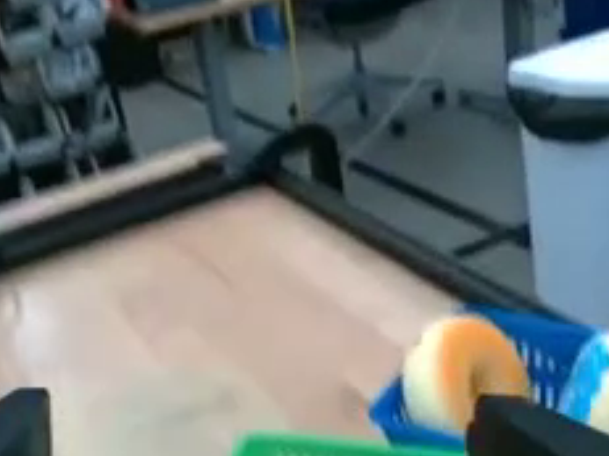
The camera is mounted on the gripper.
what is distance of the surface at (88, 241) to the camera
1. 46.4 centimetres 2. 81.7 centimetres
2.
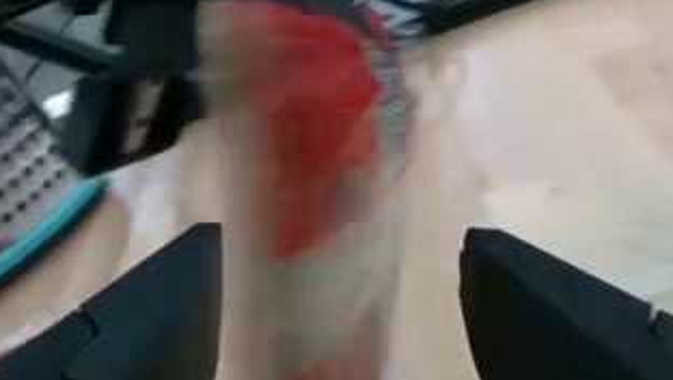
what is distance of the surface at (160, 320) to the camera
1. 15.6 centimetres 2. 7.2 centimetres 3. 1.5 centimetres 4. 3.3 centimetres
2.
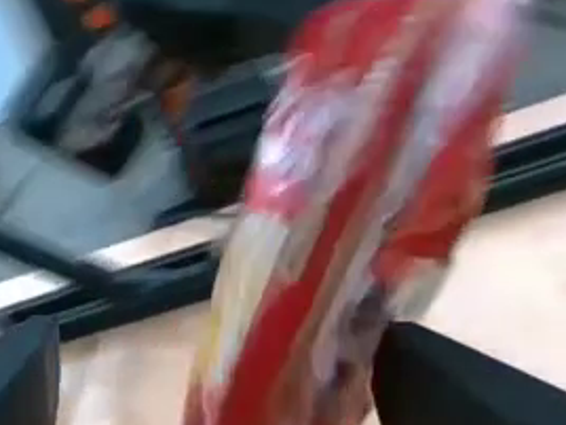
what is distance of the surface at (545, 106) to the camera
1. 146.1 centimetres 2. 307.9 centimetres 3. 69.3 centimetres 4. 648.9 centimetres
3.
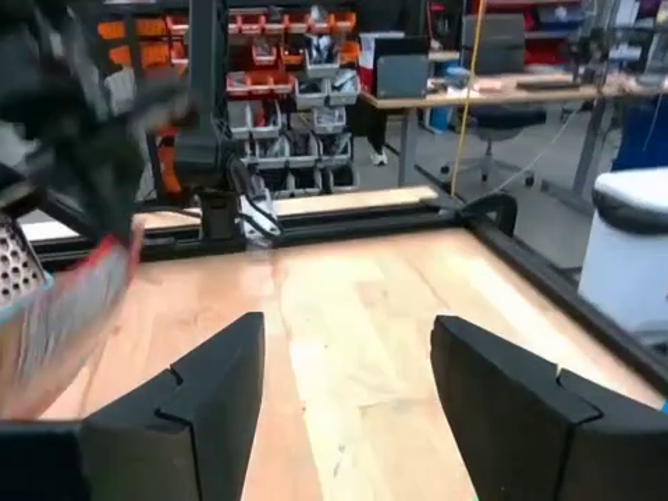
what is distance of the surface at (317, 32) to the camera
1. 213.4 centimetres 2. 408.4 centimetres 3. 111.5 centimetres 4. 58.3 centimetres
1.
